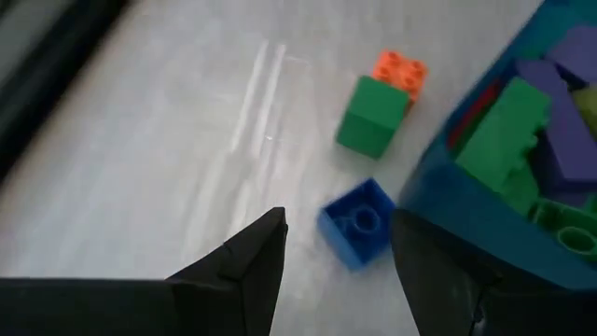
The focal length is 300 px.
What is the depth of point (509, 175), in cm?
11.9
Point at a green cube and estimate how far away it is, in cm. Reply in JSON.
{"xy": [374, 113], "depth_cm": 16.4}
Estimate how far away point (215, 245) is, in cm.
15.5
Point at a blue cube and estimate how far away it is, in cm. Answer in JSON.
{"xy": [353, 219], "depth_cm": 14.4}
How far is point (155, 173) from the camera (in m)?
0.169
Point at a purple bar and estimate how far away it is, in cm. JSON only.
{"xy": [564, 158], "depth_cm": 14.2}
